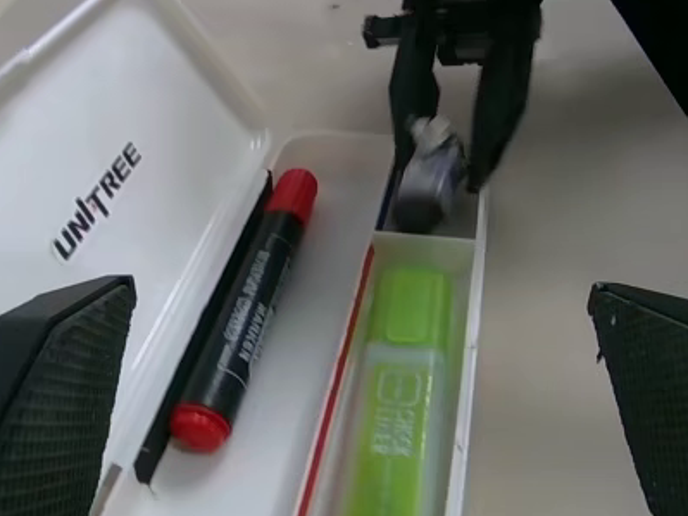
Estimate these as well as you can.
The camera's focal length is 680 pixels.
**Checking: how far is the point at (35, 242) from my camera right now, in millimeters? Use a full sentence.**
The depth of the point at (35, 242) is 189 mm.

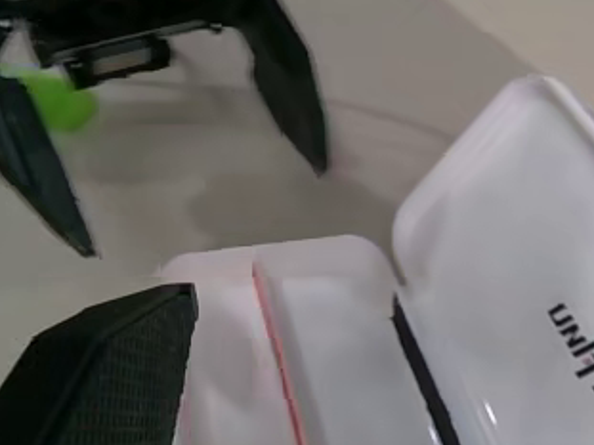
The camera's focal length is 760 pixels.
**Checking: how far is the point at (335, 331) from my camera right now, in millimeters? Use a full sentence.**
The depth of the point at (335, 331) is 278 mm.

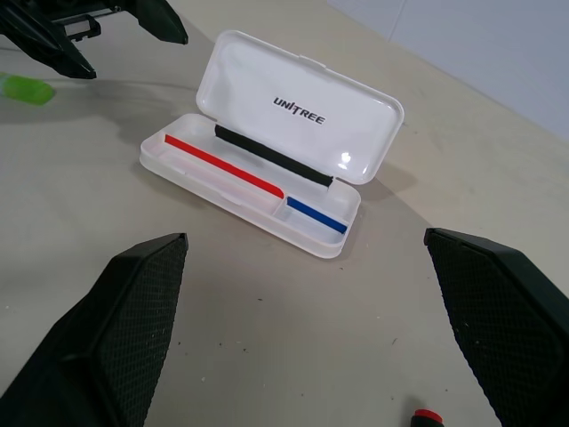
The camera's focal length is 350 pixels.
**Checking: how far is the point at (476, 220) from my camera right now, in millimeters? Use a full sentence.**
The depth of the point at (476, 220) is 350 mm.

